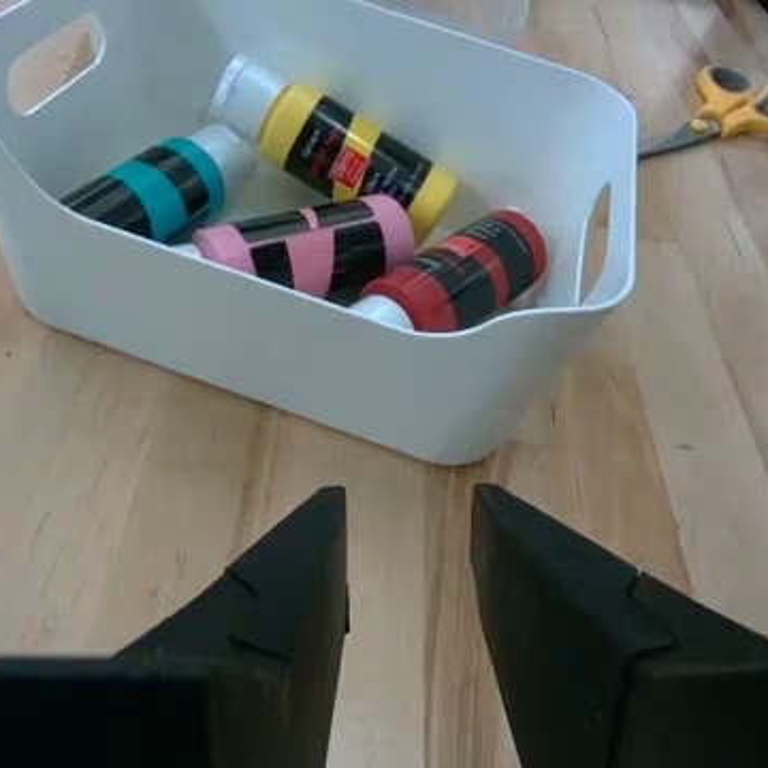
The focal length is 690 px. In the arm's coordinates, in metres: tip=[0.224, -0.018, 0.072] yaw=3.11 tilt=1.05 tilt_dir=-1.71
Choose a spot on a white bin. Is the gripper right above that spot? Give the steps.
White bin: pixel (528, 126)
Going straight down, the gripper lands at: (329, 683)
Gap right in the image ≈ 0.062 m
Gap up in the image ≈ 0.189 m
Image right, in the arm's axes = (cos(yaw), sin(yaw)) = (cos(3.11), sin(3.11)) = (-1.000, 0.032)
Image up, in the arm's axes = (-sin(yaw), cos(yaw)) = (-0.032, -1.000)
Move = gap right × image right + gap up × image up = 0.062 × (-1.000, 0.032) + 0.189 × (-0.032, -1.000) = (-0.068, -0.187) m
New position = tip + move = (0.224, -0.018) + (-0.068, -0.187) = (0.156, -0.205) m
Length of the move = √((-0.068)² + (-0.187)²) = 0.199 m
Lined up (within 0.02 m)? 0.199 ≥ 0.02, so no
